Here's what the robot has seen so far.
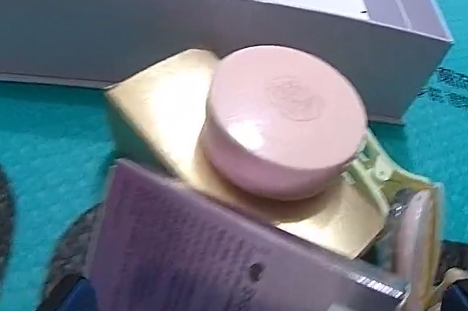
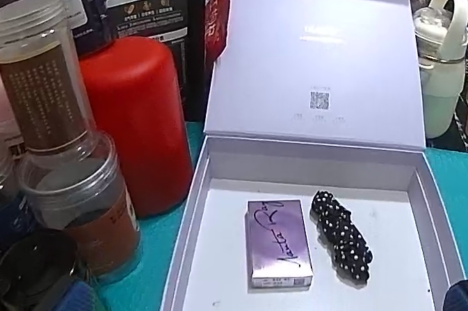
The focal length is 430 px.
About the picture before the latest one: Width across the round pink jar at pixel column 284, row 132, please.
0.047 metres.
